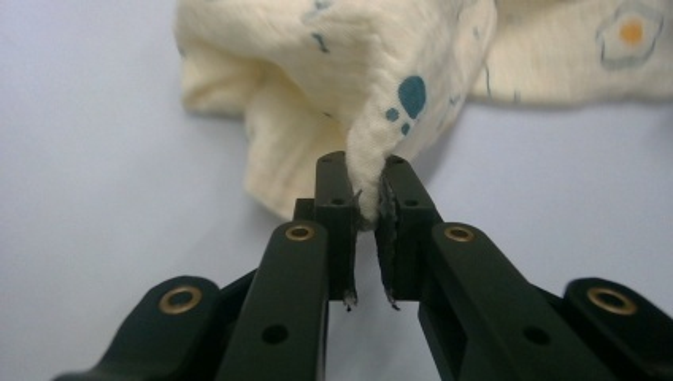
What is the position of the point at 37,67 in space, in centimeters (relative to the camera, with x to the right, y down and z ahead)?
(-13.8, -5.7, 15.8)

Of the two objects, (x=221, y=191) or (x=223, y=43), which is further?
(x=221, y=191)

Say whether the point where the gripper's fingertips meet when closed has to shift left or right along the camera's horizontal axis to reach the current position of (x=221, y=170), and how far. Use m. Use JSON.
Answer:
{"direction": "left", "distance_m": 0.051}

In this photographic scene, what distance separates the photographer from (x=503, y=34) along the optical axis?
0.165 meters

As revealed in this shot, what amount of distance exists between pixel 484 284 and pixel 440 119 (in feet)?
0.290

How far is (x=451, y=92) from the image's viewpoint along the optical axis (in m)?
0.136

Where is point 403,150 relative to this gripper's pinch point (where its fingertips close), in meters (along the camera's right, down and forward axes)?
(0.018, -0.009, 0.010)

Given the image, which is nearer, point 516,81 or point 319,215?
point 319,215

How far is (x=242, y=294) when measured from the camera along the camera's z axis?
0.069 m

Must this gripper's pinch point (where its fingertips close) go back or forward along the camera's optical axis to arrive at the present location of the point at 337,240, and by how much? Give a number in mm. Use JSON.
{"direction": "back", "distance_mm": 25}

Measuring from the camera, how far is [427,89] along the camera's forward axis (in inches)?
4.07

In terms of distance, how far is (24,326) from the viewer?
0.110 meters

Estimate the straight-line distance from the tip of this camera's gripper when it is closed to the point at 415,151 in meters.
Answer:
0.034

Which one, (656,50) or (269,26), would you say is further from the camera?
(656,50)

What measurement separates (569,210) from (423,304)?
0.307 ft

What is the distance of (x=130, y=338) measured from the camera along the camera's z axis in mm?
52

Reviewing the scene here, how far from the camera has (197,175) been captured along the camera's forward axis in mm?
138

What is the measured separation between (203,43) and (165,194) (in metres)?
0.058

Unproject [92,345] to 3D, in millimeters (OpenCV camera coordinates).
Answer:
(-78, 49, 109)

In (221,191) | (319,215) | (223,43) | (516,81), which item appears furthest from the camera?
(516,81)

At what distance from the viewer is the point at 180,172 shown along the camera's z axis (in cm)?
13.8

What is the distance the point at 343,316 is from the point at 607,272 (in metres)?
0.100

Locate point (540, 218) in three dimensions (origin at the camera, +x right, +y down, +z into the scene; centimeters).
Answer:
(8.1, 1.1, 13.6)

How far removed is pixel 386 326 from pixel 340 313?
0.052 ft

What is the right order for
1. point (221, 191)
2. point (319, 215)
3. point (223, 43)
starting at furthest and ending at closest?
point (221, 191)
point (223, 43)
point (319, 215)

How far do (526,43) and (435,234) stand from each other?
0.138 meters

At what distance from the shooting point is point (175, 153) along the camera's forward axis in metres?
0.142
